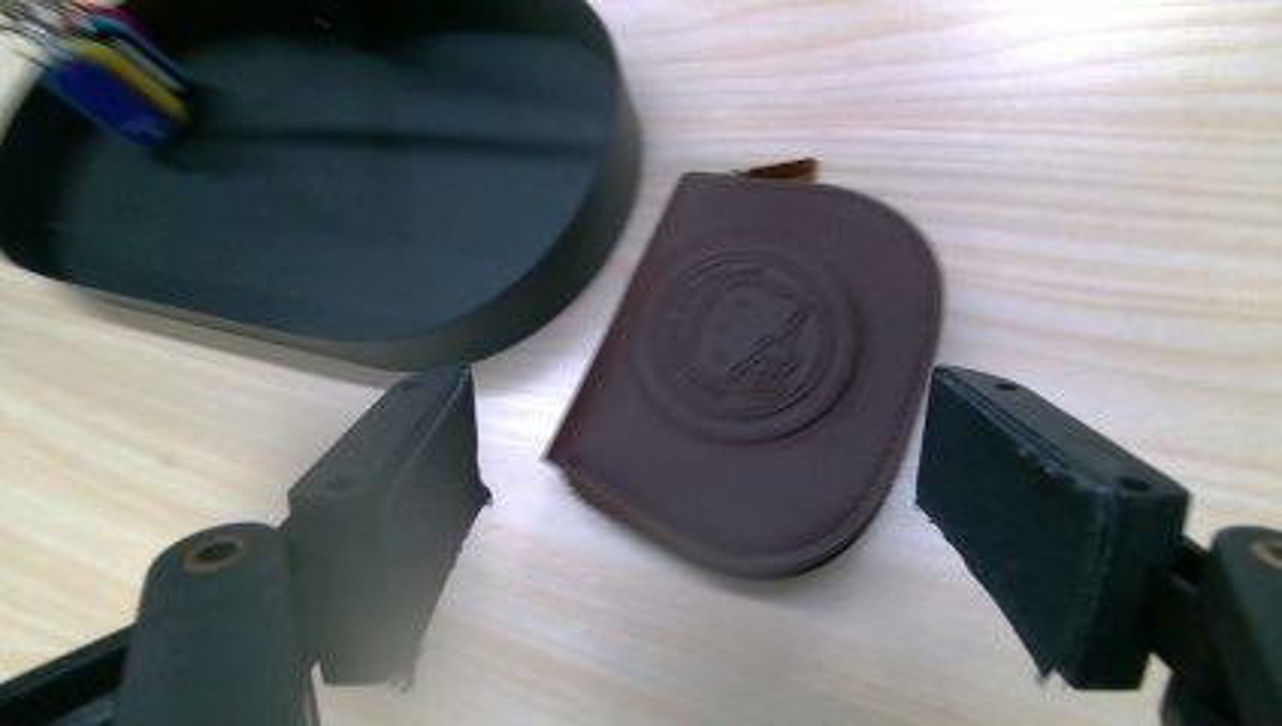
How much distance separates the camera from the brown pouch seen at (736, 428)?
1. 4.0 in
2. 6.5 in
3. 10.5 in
2
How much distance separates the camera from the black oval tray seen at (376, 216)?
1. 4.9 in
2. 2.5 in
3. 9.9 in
3
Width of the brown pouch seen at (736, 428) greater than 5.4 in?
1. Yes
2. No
2
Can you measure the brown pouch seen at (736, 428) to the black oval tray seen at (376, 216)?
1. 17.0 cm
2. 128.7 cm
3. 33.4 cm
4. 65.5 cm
1
